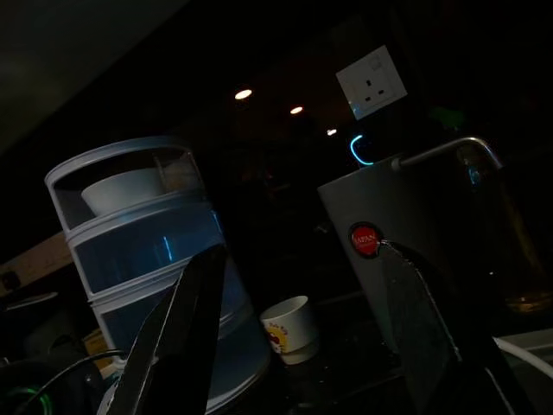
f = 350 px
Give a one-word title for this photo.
Countertop
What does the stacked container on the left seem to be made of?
It seems to be made of plastic, with a pale frame and see-through sides.
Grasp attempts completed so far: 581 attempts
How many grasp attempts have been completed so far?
581 attempts
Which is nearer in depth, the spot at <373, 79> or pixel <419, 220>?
Pixel <419, 220>
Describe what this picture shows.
A dark counter seen past two black gripper fingers, with a stacked tiered container, a small white cup, a grey box-like appliance with a round red sticker, and a wall socket above.
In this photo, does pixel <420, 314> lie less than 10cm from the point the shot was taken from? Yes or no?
Yes
